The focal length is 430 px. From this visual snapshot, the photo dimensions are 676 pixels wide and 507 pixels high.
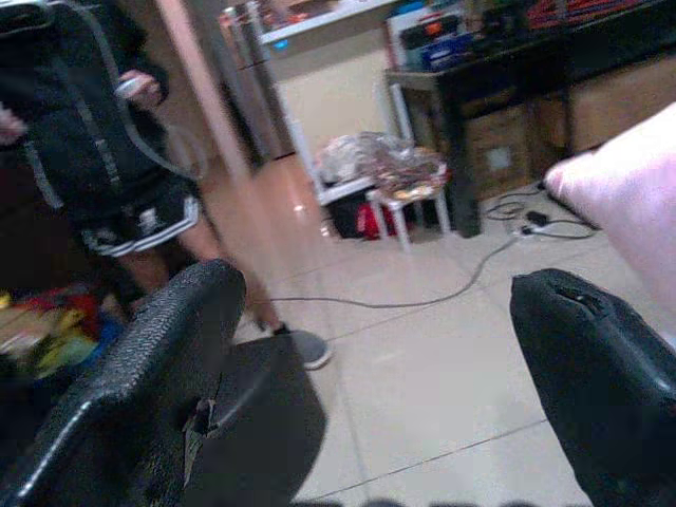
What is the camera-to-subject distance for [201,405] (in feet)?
0.242

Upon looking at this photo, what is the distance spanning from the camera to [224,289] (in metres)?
0.090

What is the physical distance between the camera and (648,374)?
6.2 cm

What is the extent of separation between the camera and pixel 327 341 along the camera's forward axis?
1469 mm

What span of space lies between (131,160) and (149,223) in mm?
171

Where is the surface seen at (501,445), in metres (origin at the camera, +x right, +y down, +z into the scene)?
(0.355, 0.432, 0.974)

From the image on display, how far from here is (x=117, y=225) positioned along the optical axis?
3.828 ft

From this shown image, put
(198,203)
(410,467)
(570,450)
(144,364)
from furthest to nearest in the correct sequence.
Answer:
(198,203) → (410,467) → (570,450) → (144,364)

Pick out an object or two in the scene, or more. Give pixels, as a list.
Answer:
- cable (423, 303)
- white stool (400, 225)

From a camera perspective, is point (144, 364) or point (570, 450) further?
point (570, 450)

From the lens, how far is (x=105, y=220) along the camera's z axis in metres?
1.157

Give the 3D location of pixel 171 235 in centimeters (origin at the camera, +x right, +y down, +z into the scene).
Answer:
(-47.3, -5.2, 117.9)

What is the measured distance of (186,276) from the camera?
91 mm

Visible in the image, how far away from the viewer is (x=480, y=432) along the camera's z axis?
1.017m

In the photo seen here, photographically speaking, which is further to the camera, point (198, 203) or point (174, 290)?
point (198, 203)

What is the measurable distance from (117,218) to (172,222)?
5.65 inches

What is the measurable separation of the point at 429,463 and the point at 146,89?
1.150 metres

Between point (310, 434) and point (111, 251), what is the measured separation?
2.389ft
